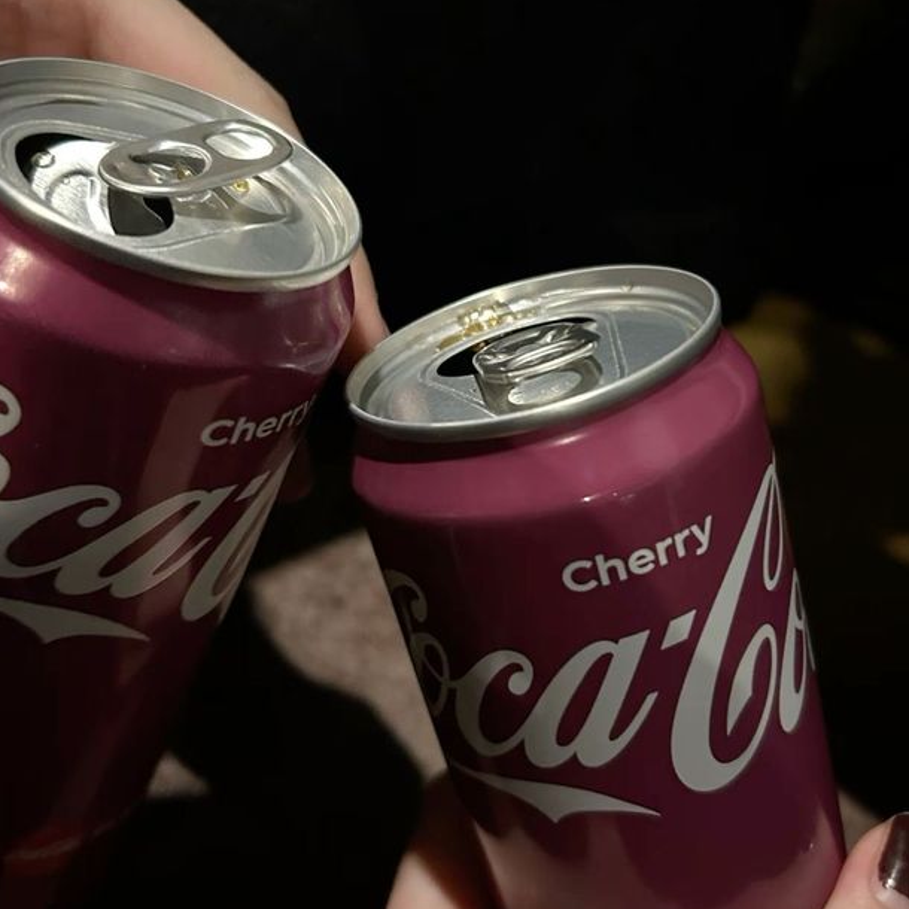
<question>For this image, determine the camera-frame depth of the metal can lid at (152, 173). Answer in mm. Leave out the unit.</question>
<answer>252</answer>
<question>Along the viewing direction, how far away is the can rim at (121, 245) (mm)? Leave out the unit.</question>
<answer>233</answer>
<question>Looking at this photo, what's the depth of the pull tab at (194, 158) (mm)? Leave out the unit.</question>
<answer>257</answer>
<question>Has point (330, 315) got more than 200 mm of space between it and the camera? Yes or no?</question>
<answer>Yes</answer>
